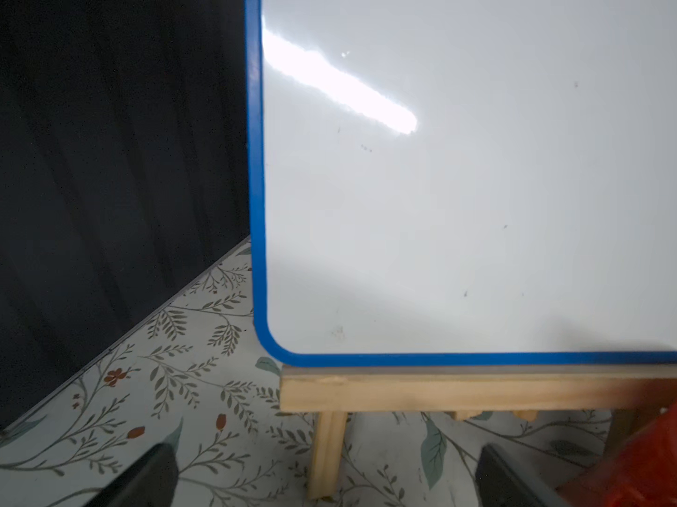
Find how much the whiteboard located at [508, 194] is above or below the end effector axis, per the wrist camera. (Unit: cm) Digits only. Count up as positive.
+6.0
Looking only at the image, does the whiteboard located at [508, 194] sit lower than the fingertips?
no
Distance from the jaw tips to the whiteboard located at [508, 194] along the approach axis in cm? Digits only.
6.4
